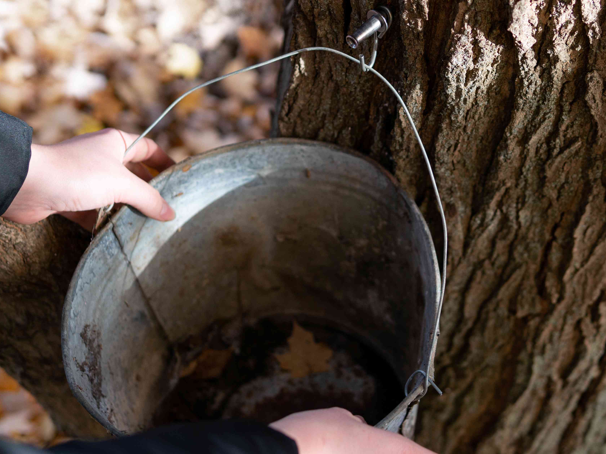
**Please determine how far apart the spot at (305, 172) and the brown dry leaf located at (304, 354) are. In cm, please. Digits only.**
17.9

**Measure the spot at (88, 22) to the spot at (456, 166), straight line. In cm, please. Digits only.**
55.4

**What's the distance from my viewpoint to the brown dry leaf located at (304, 354) (cm)? Digits only.**
60.4

